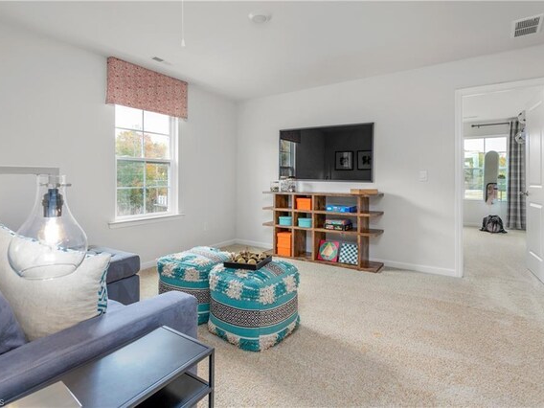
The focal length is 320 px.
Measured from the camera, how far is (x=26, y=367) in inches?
33.9

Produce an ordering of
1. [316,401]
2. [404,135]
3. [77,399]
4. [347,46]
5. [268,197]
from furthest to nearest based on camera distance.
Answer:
[268,197] > [404,135] > [347,46] > [316,401] > [77,399]

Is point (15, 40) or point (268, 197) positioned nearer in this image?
point (15, 40)

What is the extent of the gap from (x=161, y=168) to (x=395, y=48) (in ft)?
9.75

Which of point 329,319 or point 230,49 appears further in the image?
point 230,49

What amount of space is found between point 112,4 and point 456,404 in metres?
3.26

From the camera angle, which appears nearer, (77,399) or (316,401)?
(77,399)

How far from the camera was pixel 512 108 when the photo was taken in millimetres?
5879

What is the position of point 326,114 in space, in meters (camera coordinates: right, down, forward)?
(0.74, -1.22, 4.37)

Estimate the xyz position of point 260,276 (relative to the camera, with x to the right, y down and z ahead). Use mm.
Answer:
(-73, 474, 2095)

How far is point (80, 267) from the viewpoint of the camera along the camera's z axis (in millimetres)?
1092

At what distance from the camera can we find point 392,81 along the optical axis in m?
3.88

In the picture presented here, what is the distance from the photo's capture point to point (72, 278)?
41.6 inches

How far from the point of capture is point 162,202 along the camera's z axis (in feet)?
13.5

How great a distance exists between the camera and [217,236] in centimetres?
495

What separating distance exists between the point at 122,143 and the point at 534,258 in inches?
186

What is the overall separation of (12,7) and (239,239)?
3812 mm

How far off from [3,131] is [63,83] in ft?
2.32

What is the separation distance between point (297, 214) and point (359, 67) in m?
1.96

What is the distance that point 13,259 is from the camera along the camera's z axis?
0.76 m

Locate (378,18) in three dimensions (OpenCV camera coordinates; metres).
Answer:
(0.85, -1.47, 2.54)

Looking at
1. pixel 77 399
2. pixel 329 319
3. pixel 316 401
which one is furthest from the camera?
pixel 329 319

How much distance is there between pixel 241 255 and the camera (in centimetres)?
235
